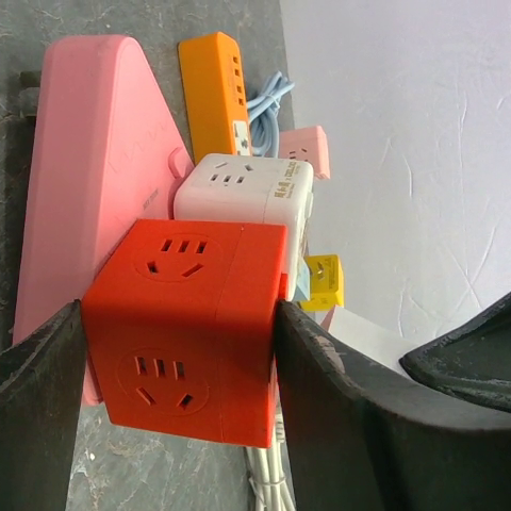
- If someone viewed this photo upside down, would the red cube socket look higher than the white charger to them?
= yes
- Trimming the picture strip by strip from its top, does the white charger survive longer than the red cube socket?
= no
- For which would a laser rangefinder at the camera measure a longer light flight time: the white charger or the red cube socket?
= the white charger
